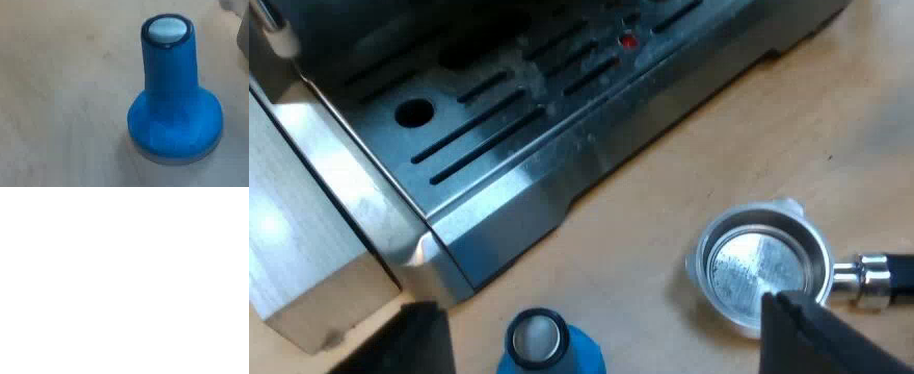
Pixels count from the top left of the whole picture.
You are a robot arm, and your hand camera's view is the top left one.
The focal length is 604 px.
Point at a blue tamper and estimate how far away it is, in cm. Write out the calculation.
Position in the image: (173, 91)
Edges: (175, 14), (175, 162)
Size in the image = 162 - 14 = 148 px
Real size ≈ 7.5 cm
Depth = focal length × real size / size in the image = 604 × 7.5 / 148 = 30.6 cm
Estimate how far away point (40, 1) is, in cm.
41.3
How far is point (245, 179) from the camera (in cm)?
30.4
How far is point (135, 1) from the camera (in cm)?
40.7
